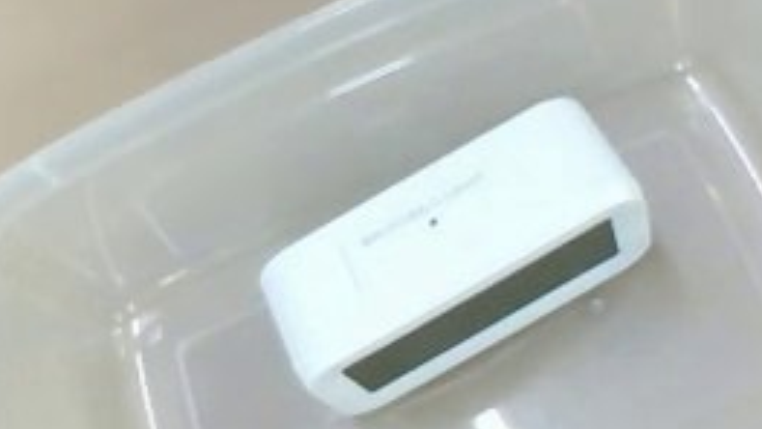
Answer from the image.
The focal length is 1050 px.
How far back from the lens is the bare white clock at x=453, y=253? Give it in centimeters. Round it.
35
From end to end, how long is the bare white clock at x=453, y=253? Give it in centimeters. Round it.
13
